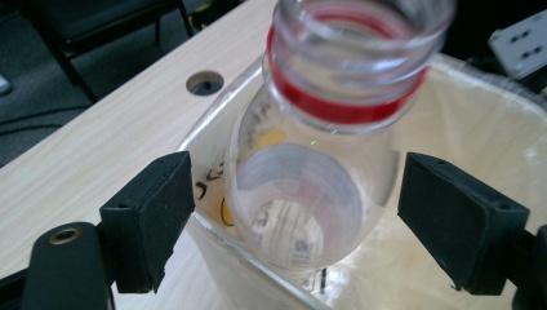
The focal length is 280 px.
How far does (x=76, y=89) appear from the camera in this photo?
1.24 metres

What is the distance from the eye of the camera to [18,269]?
0.24 metres

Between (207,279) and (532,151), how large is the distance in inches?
9.50

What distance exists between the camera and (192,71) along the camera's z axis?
38.4 centimetres

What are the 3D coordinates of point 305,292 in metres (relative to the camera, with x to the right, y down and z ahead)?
(0.011, 0.049, 0.101)

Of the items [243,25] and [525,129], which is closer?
[525,129]

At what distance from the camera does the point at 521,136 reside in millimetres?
159

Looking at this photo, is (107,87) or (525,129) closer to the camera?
(525,129)

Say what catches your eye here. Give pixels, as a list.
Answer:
- bottle (310, 194)

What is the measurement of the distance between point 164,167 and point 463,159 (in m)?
0.20

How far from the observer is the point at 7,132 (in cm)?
110.8

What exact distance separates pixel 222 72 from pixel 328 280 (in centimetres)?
28.8

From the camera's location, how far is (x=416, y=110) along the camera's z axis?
196 millimetres

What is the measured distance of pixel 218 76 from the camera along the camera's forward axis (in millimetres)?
379

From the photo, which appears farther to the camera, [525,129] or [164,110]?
[164,110]

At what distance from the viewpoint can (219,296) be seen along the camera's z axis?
23.0 cm

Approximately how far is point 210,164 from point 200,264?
0.418 ft

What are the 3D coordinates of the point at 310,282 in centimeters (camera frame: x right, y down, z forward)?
(3.0, 10.4, 22.9)
